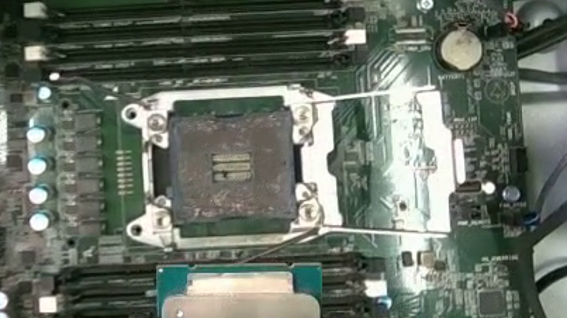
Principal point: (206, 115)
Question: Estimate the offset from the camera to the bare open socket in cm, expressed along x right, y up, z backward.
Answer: (1.2, -2.5, -26.7)

